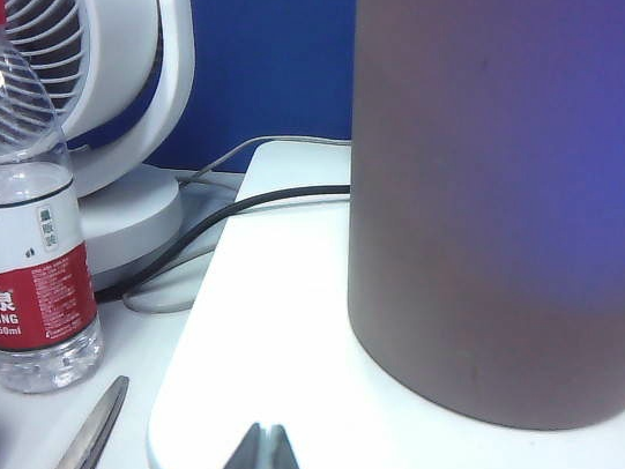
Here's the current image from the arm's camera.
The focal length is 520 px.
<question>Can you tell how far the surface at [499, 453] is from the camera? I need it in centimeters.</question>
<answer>~23.1 cm.</answer>
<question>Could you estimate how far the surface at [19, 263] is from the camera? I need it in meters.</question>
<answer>~0.289 m.</answer>
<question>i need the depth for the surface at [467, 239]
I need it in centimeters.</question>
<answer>~20.7 cm.</answer>
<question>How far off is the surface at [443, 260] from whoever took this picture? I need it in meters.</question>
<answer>~0.218 m.</answer>
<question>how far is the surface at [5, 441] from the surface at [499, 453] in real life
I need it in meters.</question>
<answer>~0.263 m.</answer>
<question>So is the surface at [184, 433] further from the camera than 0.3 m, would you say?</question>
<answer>Nope.</answer>
